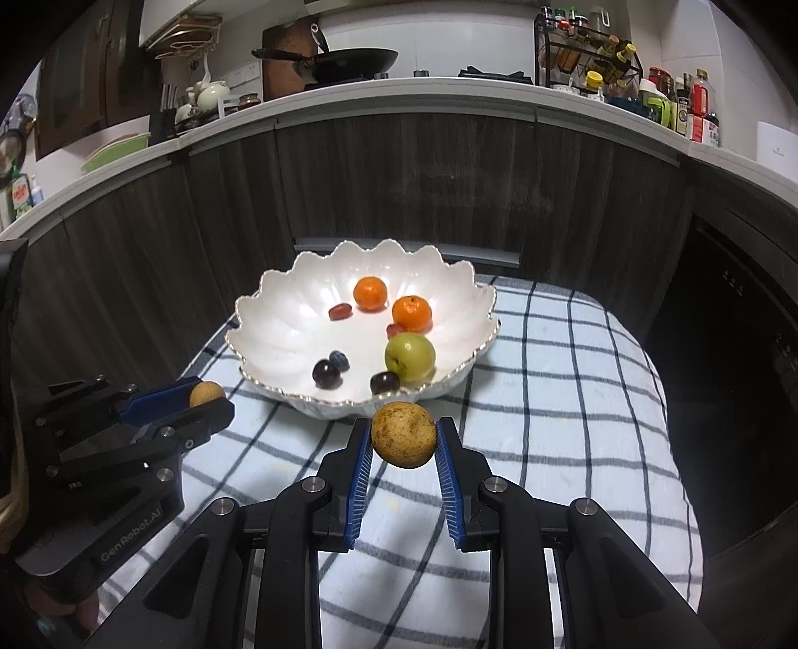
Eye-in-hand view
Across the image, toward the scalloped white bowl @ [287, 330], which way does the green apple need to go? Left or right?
left
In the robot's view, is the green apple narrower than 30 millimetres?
No
